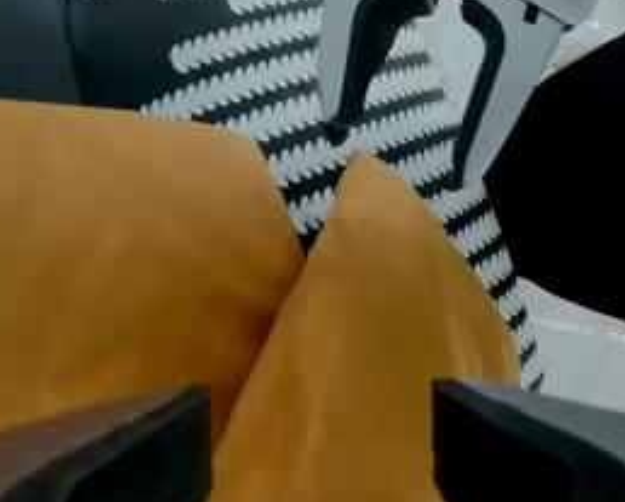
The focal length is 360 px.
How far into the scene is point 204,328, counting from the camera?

22 cm.

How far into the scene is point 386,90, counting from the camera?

50 cm.

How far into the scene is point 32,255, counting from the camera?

16 cm.

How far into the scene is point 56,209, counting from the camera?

17 cm.

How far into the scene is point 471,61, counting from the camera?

96 cm.

